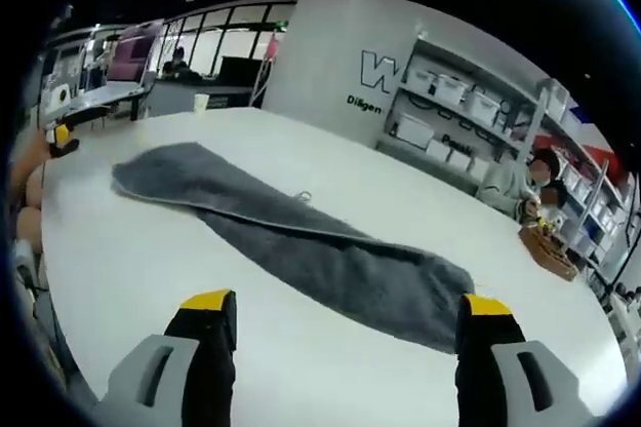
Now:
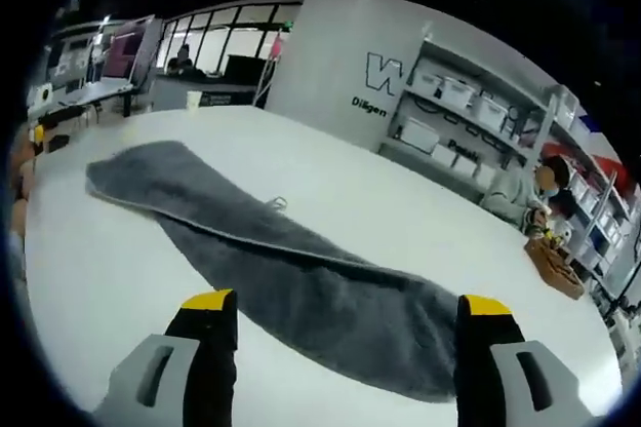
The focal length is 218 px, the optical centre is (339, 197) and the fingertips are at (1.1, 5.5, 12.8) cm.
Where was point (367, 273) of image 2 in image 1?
[391, 250]
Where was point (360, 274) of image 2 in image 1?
[385, 251]
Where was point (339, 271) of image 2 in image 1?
[367, 248]
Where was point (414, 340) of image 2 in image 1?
[433, 303]
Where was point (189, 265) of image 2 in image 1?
[237, 252]
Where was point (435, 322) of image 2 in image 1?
[447, 288]
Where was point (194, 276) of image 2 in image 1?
[241, 262]
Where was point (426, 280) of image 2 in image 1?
[436, 256]
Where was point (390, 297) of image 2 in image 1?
[409, 269]
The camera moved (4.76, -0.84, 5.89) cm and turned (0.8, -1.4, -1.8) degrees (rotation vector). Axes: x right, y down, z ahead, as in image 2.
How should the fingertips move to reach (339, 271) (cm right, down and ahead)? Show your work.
Match in image 1: (367, 248)
Lens distortion: small
Corrected for the turn = (367, 248) rotated by (-0.8, 1.4, 1.8) degrees = (371, 252)
Disparity in x = 371 - 339 = 32 px
Pixels from centre = 371 - 339 = 32 px
Depth = (focal length * move right - pixels from centre * move ahead) / disparity = (218 * 4.76 - 32 * 5.89) / 32 = (1037.68 - 188.48) / 32 = 849.2 / 32 = 26.5 cm
Right of the camera ≈ 0.0 cm
Down from the camera ≈ 9.4 cm
Offset = (right, down, depth) - fingertips = (0.0, 9.4, 26.5) - (1.1, 5.5, 12.8) = (-1.1, 3.9, 13.7) cm
Would closing now pinch that exact spot? no
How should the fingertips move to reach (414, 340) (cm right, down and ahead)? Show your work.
Match in image 1: (433, 303)
Lens distortion: too large to triangulate
Depth ≈ 20.2 cm
Right of the camera ≈ 8.7 cm
Down from the camera ≈ 16.6 cm
Offset = (right, down, depth) - fingertips = (8.7, 16.6, 20.2) - (1.1, 5.5, 12.8) = (7.6, 11.1, 7.4) cm
Would closing now pinch that exact spot? no
